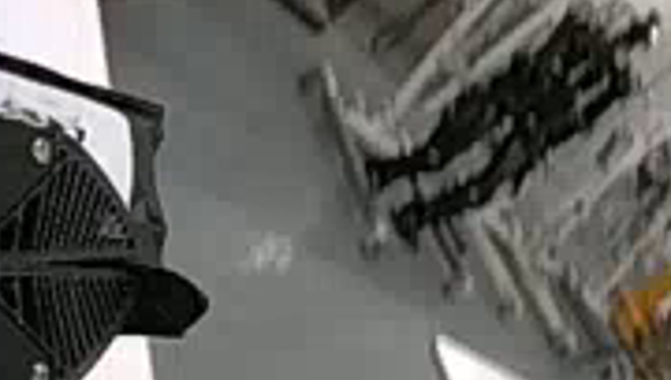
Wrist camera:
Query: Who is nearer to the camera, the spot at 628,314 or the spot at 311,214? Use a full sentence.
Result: Comparing the spot at 628,314 and the spot at 311,214, the smaller distance from the camera belongs to the spot at 311,214.
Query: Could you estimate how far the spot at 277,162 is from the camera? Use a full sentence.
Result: From the lens, the spot at 277,162 is about 309 cm away.
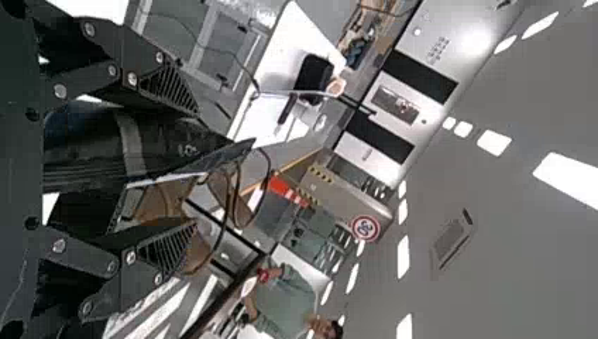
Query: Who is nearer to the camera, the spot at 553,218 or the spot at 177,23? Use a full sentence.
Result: Comparing the spot at 553,218 and the spot at 177,23, the smaller distance from the camera belongs to the spot at 177,23.
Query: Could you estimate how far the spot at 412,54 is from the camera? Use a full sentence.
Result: From the lens, the spot at 412,54 is about 893 cm away.
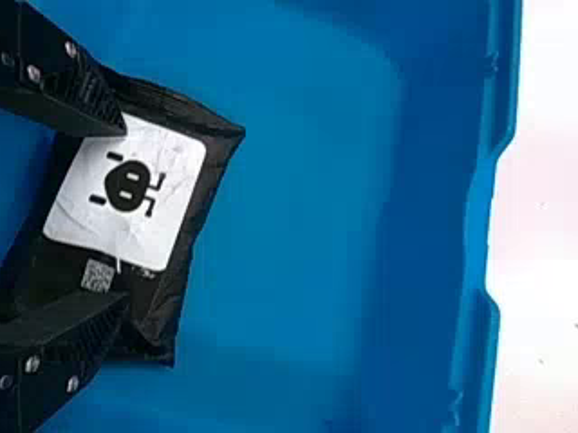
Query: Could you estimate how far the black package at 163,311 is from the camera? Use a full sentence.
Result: From the lens, the black package at 163,311 is about 17 cm away.
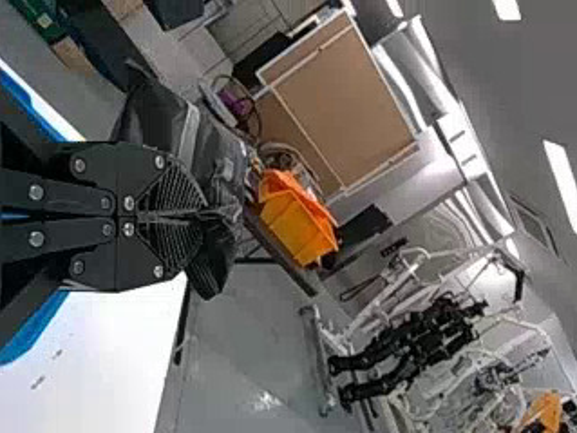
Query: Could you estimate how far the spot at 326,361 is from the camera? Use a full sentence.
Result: From the lens, the spot at 326,361 is about 306 cm away.
